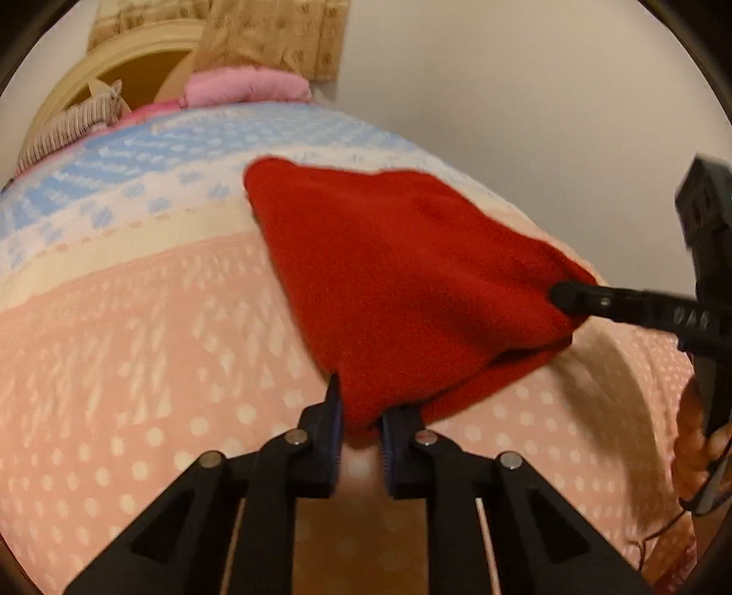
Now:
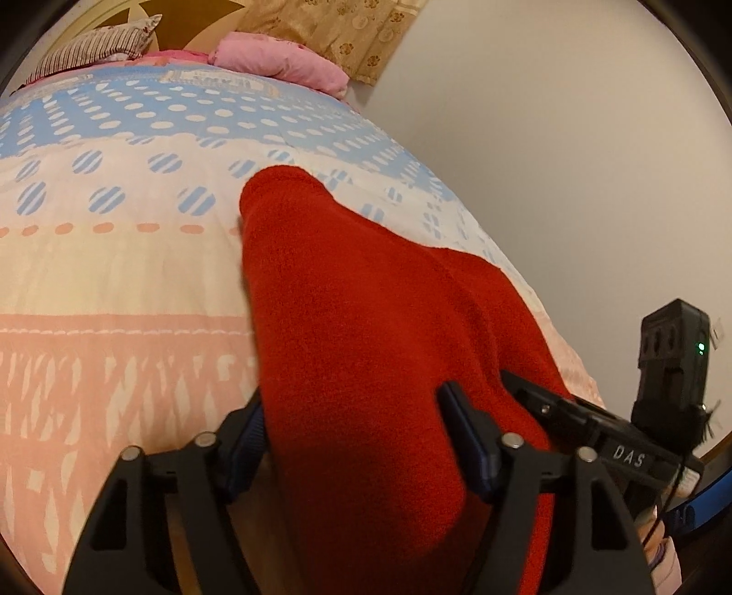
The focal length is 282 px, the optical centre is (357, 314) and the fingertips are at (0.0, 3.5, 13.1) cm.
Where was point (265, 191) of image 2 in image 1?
[256, 173]
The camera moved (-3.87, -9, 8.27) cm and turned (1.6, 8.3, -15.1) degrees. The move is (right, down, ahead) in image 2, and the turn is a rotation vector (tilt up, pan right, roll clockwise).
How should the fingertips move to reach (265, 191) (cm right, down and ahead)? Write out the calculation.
Match in image 1: (256, 173)
Lens distortion: too large to triangulate
Depth by eye ≈ 15.0 cm
Right of the camera ≈ -5.5 cm
Down from the camera ≈ -7.3 cm
Offset = (right, down, depth) - fingertips = (-5.5, -7.3, 15.0) - (0.0, 3.5, 13.1) = (-5.5, -10.8, 1.9) cm
Between the fingers? no
